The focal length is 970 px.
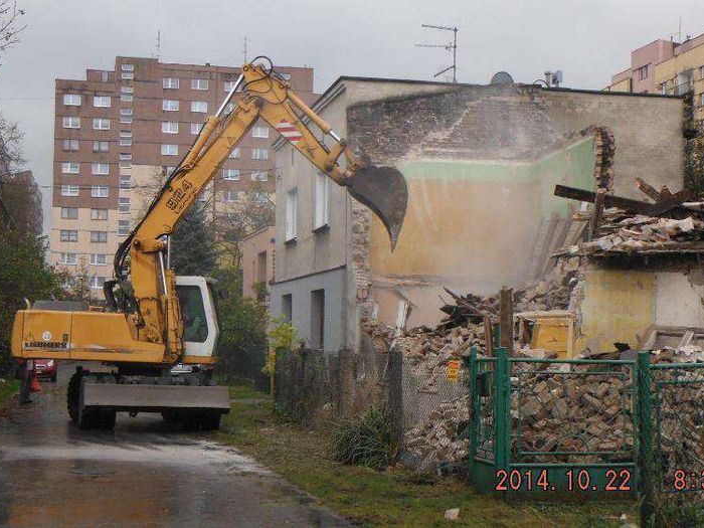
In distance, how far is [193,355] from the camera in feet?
58.0

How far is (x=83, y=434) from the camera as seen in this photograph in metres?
16.6

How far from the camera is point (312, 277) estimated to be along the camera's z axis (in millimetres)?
24163

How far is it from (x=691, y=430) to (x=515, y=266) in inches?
500

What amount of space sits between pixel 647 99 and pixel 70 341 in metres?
13.9

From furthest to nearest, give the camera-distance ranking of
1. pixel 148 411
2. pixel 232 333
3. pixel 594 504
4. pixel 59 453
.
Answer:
pixel 232 333 → pixel 148 411 → pixel 59 453 → pixel 594 504

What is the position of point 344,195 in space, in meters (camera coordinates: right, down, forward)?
(-0.17, -1.52, 21.52)

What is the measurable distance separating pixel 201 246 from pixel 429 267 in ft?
96.6

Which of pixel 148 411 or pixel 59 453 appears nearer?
pixel 59 453

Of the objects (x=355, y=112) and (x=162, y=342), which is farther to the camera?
(x=355, y=112)

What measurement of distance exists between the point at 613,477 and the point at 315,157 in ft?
30.3

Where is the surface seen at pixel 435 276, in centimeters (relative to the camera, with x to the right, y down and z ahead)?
(182, 26, 2103)

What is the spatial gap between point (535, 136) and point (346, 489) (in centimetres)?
1284

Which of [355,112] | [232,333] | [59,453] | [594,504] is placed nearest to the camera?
[594,504]

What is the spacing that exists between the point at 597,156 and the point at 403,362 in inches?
333

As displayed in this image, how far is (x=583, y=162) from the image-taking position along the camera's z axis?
65.7ft

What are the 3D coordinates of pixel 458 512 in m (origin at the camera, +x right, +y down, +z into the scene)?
(1.00, 2.35, 9.17)

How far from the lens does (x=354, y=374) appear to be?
15306mm

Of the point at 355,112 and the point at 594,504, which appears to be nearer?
the point at 594,504

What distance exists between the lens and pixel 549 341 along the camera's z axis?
16409mm

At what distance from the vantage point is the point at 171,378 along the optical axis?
55.7ft

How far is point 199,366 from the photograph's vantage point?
17.8 metres

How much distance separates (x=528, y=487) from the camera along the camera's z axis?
31.9 ft
